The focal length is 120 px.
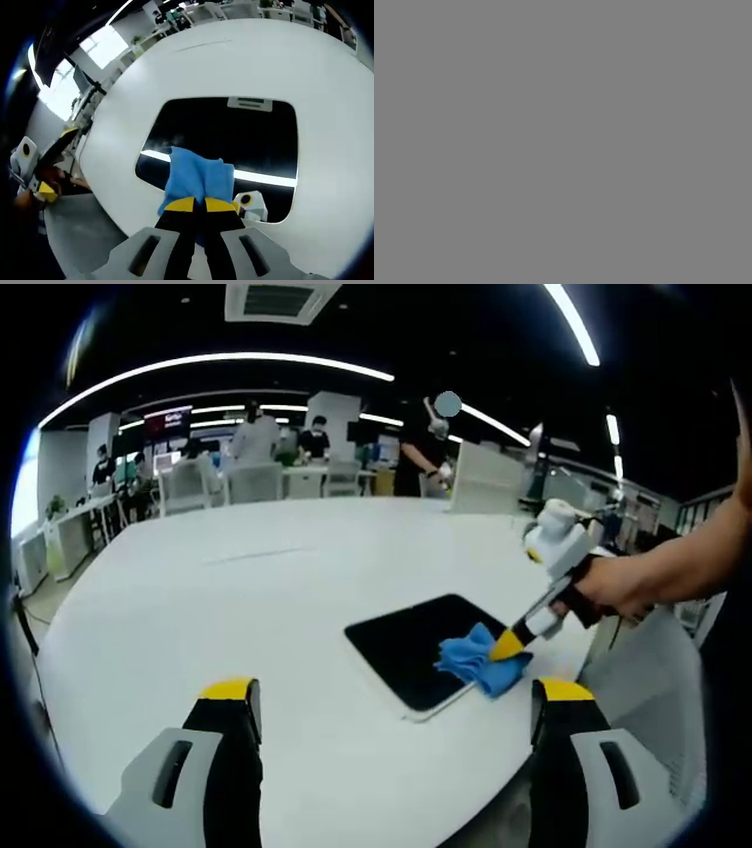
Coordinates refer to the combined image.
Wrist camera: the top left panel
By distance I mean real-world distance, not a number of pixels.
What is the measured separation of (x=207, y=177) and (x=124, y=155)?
189 millimetres

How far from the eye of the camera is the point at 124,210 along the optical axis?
16.7 centimetres

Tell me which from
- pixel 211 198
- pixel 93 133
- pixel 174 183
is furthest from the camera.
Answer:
pixel 93 133

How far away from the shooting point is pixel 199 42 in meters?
0.37

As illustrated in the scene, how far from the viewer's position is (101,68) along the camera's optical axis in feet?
9.78

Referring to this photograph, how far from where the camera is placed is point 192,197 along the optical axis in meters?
0.11

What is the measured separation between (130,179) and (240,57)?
348 millimetres

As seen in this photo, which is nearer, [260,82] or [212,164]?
[212,164]

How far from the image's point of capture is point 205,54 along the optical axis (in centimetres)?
29.2

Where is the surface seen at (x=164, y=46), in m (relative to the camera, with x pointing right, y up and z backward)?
(-0.180, 0.595, -0.572)

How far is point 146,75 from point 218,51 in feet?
0.90

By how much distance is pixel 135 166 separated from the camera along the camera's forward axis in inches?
7.56

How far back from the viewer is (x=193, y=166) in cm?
12.4

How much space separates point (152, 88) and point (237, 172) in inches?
11.86

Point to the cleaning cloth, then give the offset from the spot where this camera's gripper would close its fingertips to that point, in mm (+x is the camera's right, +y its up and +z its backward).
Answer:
[196, 179], offset (-9, 20, 11)

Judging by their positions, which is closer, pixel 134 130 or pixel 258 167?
pixel 258 167

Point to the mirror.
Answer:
(234,140)

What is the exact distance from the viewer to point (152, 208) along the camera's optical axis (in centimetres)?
15.0

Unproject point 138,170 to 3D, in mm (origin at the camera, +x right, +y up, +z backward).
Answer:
(-90, -45, -184)

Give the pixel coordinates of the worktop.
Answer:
[175,76]
